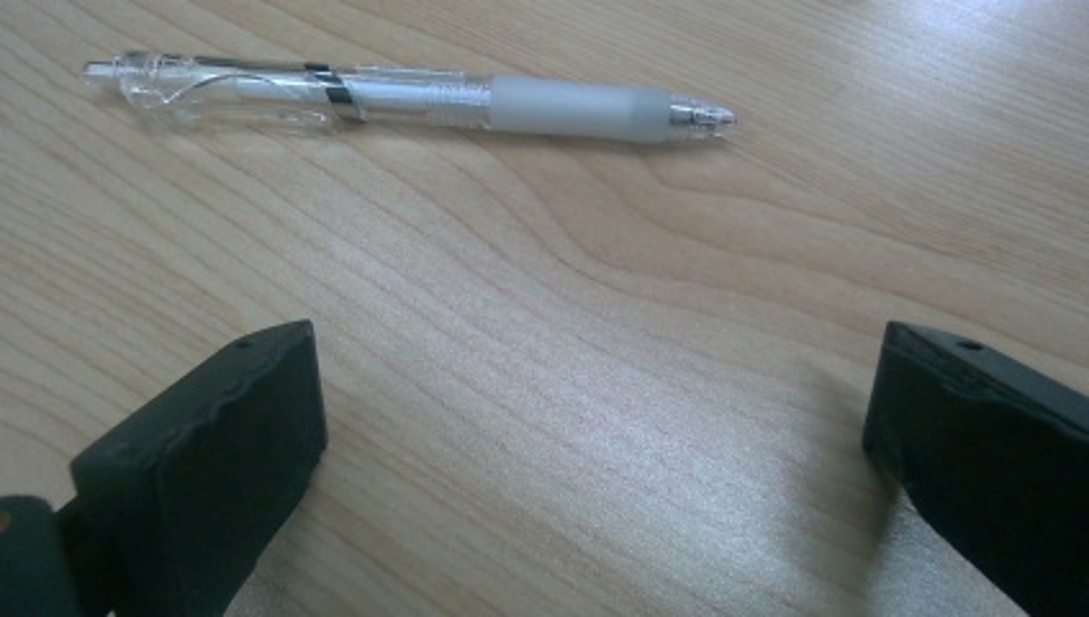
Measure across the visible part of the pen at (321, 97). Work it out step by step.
Actual span ≈ 14.7 cm
Edge pixels: (95, 84), (736, 123)
Span in pixels = √((736 - 95)² + (123 - 84)²) = 642 px
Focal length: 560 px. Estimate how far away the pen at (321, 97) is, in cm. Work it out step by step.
Distance = focal length × actual span / span in pixels = 560 × 14.7 / 642 = 12.8 cm
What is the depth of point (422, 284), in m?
0.111
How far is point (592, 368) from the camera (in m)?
0.104
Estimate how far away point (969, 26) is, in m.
0.144
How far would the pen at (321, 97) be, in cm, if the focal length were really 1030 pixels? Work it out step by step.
Distance = focal length × actual span / span in pixels = 1030 × 14.7 / 642 = 23.6 cm
